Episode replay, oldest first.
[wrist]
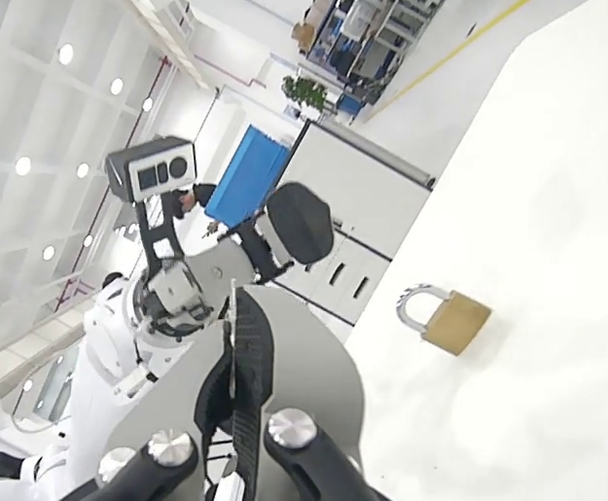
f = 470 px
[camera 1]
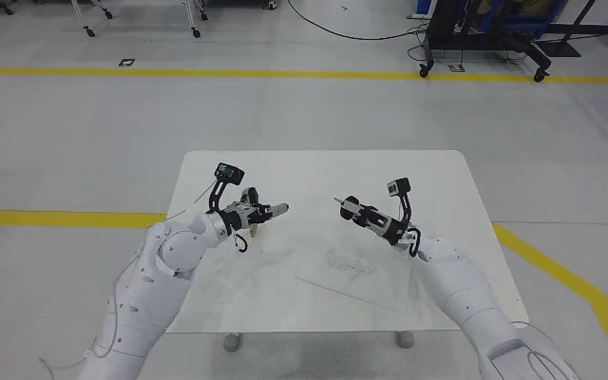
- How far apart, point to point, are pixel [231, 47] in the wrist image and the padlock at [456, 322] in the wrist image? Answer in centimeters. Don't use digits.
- six hundred forty-four centimetres
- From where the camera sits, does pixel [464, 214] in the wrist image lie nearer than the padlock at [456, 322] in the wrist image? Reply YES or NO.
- NO
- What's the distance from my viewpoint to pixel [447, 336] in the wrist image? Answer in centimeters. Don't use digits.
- thirty-eight centimetres
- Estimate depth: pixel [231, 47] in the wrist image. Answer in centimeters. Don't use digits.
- six hundred eighteen centimetres
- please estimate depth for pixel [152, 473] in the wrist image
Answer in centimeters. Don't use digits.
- eight centimetres
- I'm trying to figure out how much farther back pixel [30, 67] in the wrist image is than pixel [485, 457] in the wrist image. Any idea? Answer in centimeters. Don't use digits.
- three hundred fifty-seven centimetres
